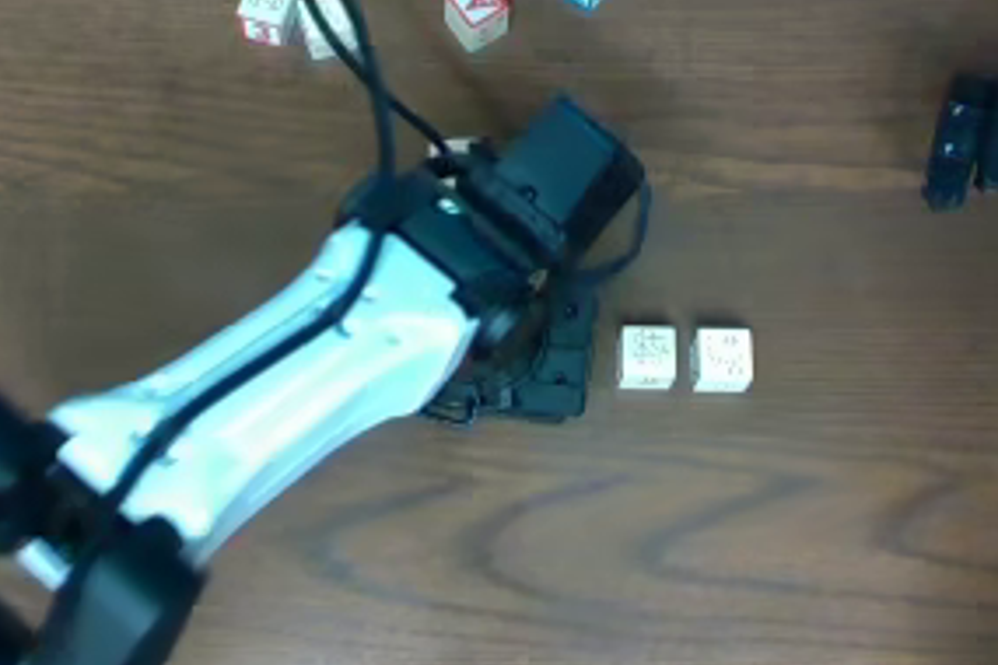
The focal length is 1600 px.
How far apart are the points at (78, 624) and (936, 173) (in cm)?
53.3
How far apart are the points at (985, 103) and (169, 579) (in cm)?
54.4
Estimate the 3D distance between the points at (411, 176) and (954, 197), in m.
0.324
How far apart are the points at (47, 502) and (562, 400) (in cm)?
34.8
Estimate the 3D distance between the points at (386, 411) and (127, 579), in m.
0.167
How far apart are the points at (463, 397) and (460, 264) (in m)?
0.194
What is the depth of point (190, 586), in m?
0.446
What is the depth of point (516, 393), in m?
0.781
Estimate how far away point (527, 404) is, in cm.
77.8
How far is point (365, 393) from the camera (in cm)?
55.5
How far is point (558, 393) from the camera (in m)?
0.776
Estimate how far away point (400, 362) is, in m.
0.563
